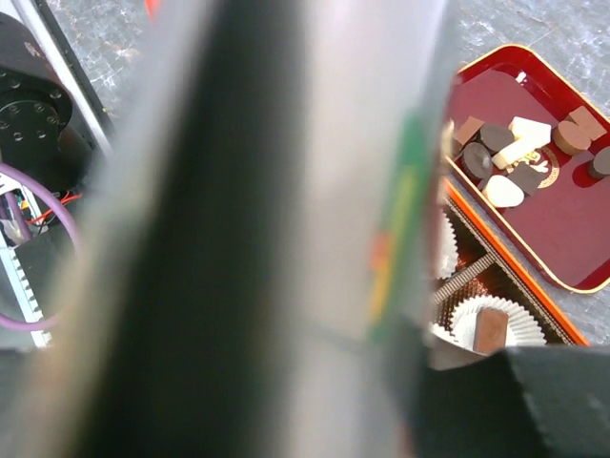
The spot at pixel (30, 234) lies at roughly 0.341 meters from the camera.
The direct distance between the spot at pixel (556, 74) and the spot at pixel (131, 49) works out to 0.460 meters.
The segment joining the spot at pixel (571, 68) and the spot at pixel (30, 234) has a length of 0.590 meters.
The spot at pixel (506, 218) appears at a camera distance of 0.353 meters.
From the viewpoint of this photo, the spot at pixel (571, 68) is 0.417 meters away.
A string stretched from the spot at pixel (457, 35) to the spot at pixel (506, 218) would measure 0.224 meters.
